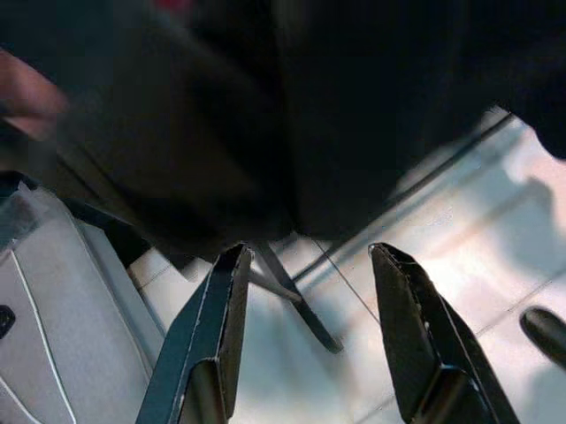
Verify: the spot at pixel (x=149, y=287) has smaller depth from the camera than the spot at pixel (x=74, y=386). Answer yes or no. No.
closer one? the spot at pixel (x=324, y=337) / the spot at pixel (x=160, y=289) The spot at pixel (x=324, y=337).
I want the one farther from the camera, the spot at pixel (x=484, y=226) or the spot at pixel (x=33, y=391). The spot at pixel (x=484, y=226).
